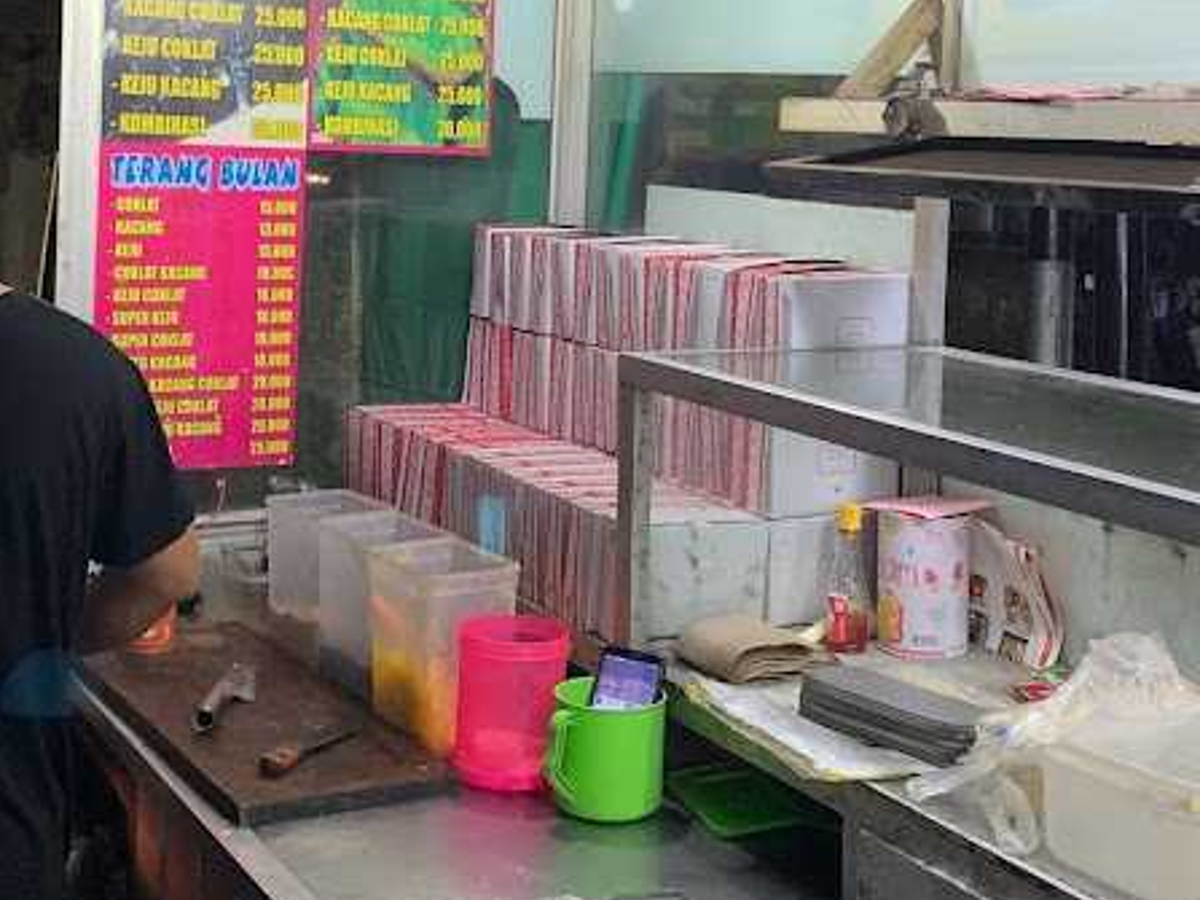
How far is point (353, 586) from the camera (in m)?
2.81
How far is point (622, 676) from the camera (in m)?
2.31
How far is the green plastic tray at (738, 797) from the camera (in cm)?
235.9
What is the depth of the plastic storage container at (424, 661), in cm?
260.2
